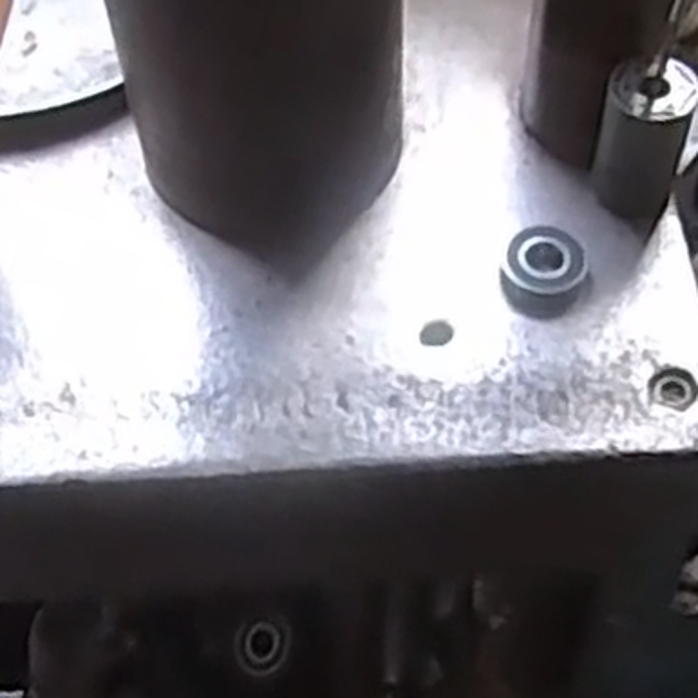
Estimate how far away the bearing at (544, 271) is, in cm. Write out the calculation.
Edges: (544, 225), (544, 317)
Real span ≈ 4.2 cm
Span in pixels = 317 - 225 = 92 px
Focal length ≈ 1240 px
Depth = focal length * real span / span in pixels = 1240 * 4.2 / 92 = 56.6 cm
